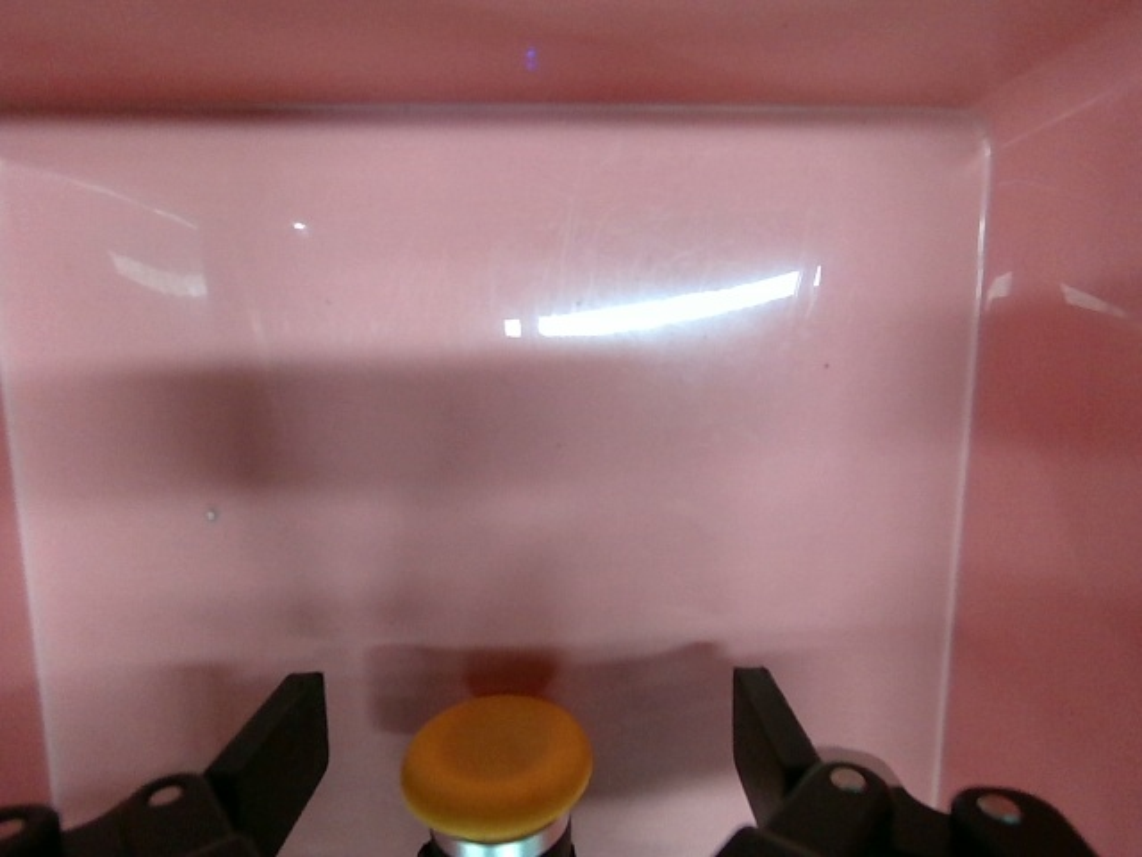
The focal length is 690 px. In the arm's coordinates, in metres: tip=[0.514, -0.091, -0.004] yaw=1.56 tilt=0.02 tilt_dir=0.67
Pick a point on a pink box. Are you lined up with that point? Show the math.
Pink box: pixel (593, 356)
Where the gripper would land: (529, 682)
Offset right in the image: about 0.015 m
Offset up in the image: about 0.077 m
Image right, in the arm's axes = (cos(yaw), sin(yaw)) = (cos(1.56), sin(1.56)) = (0.011, 1.000)
Image up, in the arm's axes = (-sin(yaw), cos(yaw)) = (-1.000, 0.011)
Move = offset right * image right + offset up * image up = 0.015 * (0.011, 1.000) + 0.077 * (-1.000, 0.011) = (-0.077, 0.016) m
Goal = tip + move = (0.514, -0.091) + (-0.077, 0.016) = (0.437, -0.075) m
Length of the move = sqrt((-0.077)^2 + 0.016^2) = 0.079 m
Lined up (within 0.02 m)? 0.079 >= 0.02, so no
